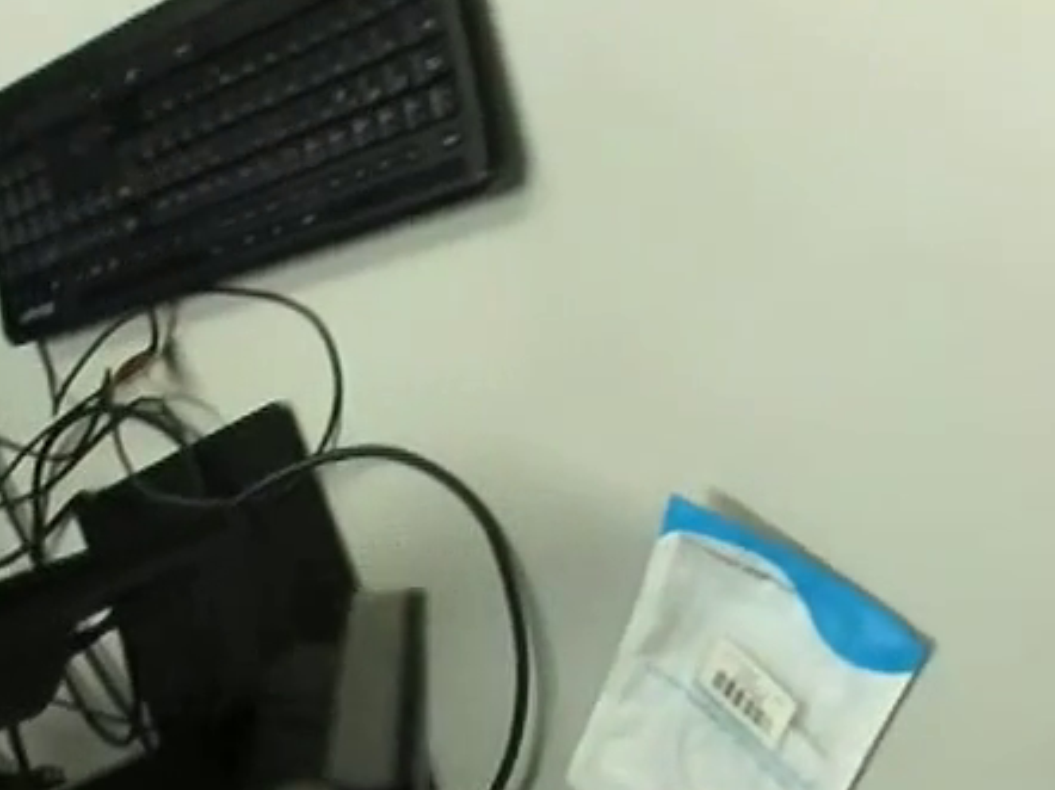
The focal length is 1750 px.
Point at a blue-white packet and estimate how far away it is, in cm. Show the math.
Location: (748, 721)
Endpoints: (616, 651), (856, 784)
Apparent span = √((856 − 616)² + (784 − 651)²) = 274 px
True span ≈ 13.5 cm
Depth = focal length × true span ÷ apparent span = 1750 × 13.5 ÷ 274 = 86.2 cm
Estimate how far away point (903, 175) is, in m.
0.695
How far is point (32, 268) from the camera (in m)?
1.111
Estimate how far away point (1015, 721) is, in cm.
71.4
